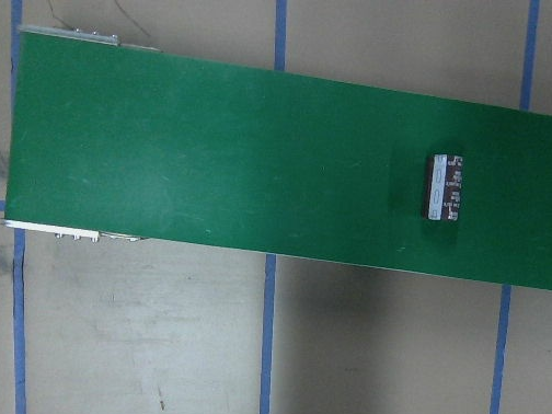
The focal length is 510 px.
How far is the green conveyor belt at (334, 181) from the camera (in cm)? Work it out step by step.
Physical size ≈ 14.9 cm
Edges: (324, 259), (347, 83)
Size in the image = √((347 - 324)² + (259 - 83)²) = 177 px
Distance from the camera = focal length · physical size / size in the image = 510 · 14.9 / 177 = 42.9 cm
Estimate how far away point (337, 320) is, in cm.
51.2
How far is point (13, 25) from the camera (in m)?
0.463
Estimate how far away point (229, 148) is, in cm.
42.2
